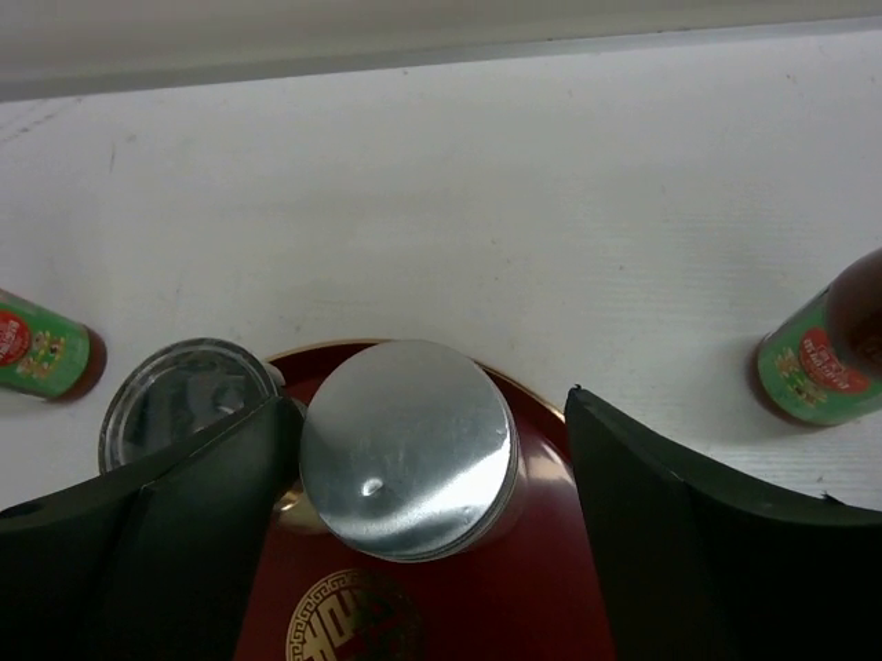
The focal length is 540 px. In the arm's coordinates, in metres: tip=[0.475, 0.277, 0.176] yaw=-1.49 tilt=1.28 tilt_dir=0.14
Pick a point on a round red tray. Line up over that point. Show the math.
Round red tray: at (518, 598)
Going straight down, the gripper lands at: (425, 405)
Gap right in the image ≈ 0.014 m
Gap up in the image ≈ -0.056 m
Image right, in the arm's axes = (cos(yaw), sin(yaw)) = (cos(-1.49), sin(-1.49)) = (0.081, -0.997)
Image up, in the arm's axes = (-sin(yaw), cos(yaw)) = (0.997, 0.081)
Move = gap right × image right + gap up × image up = 0.014 × (0.081, -0.997) + (-0.056) × (0.997, 0.081) = (-0.055, -0.018) m
Target = tip + move = (0.475, 0.277) + (-0.055, -0.018) = (0.420, 0.259) m
Length of the move = √((-0.055)² + (-0.018)²) = 0.058 m
Lined up before moving (within 0.02 m)? 0.058 ≥ 0.02, so no
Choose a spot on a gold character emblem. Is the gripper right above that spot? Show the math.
Gold character emblem: at (353, 616)
Going straight down, the gripper lands at: (425, 405)
Gap right in the image ≈ -0.067 m
Gap up in the image ≈ -0.065 m
Image right, in the arm's axes = (cos(yaw), sin(yaw)) = (cos(-1.49), sin(-1.49)) = (0.081, -0.997)
Image up, in the arm's axes = (-sin(yaw), cos(yaw)) = (0.997, 0.081)
Move = gap right × image right + gap up × image up = -0.067 × (0.081, -0.997) + (-0.065) × (0.997, 0.081) = (-0.070, 0.062) m
Target = tip + move = (0.475, 0.277) + (-0.070, 0.062) = (0.405, 0.339) m
Length of the move = √((-0.070)² + 0.062²) = 0.094 m
Lined up (within 0.02 m)? 0.094 ≥ 0.02, so no
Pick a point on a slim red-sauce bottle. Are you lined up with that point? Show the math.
Slim red-sauce bottle: at (816, 368)
Going straight down, the gripper lands at: (425, 405)
Gap right in the image ≈ 0.141 m
Gap up in the image ≈ 0.030 m
Image right, in the arm's axes = (cos(yaw), sin(yaw)) = (cos(-1.49), sin(-1.49)) = (0.081, -0.997)
Image up, in the arm's axes = (-sin(yaw), cos(yaw)) = (0.997, 0.081)
Move = gap right × image right + gap up × image up = 0.141 × (0.081, -0.997) + 0.030 × (0.997, 0.081) = (0.041, -0.138) m
Target = tip + move = (0.475, 0.277) + (0.041, -0.138) = (0.516, 0.139) m
Length of the move = √(0.041² + (-0.138)²) = 0.144 m
Lined up (within 0.02 m)? 0.144 ≥ 0.02, so no
